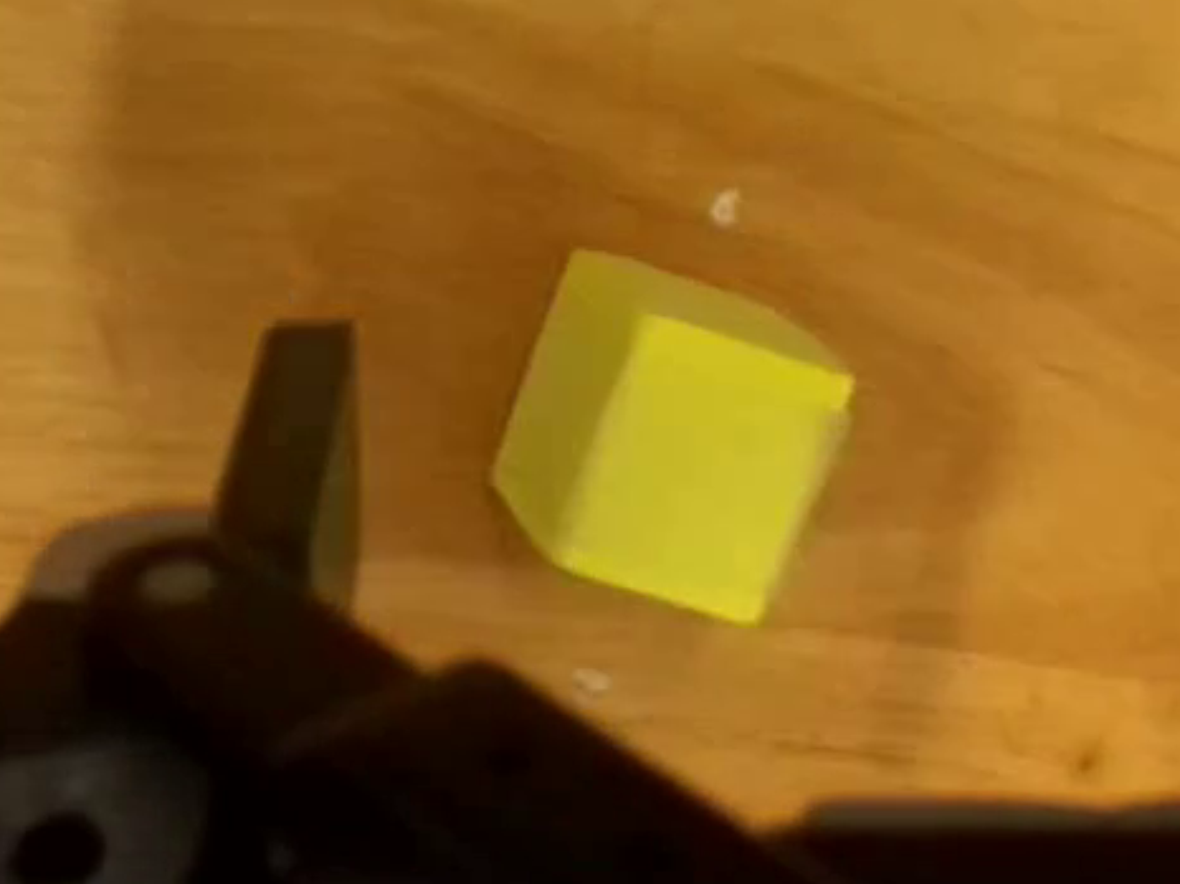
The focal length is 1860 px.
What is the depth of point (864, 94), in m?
0.24
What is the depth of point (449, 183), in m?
0.24
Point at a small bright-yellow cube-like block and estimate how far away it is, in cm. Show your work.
Position in the image: (672, 436)
Opposite edges: (523, 387), (819, 491)
Size in pixels = √((819 - 523)² + (491 - 387)²) = 314 px
Real size ≈ 4.1 cm
Depth = focal length × real size / size in pixels = 1860 × 4.1 / 314 = 24.3 cm
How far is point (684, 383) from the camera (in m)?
0.22
